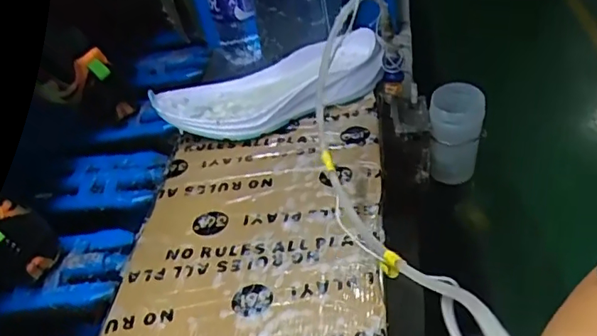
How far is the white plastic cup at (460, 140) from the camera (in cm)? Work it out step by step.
Edge pixels: (456, 82), (456, 185)
Physical size ≈ 14.3 cm
Size in the image = 185 − 82 = 103 px
Focal length ≈ 530 px
Distance from the camera = focal length × physical size / size in the image = 530 × 14.3 / 103 = 73.6 cm
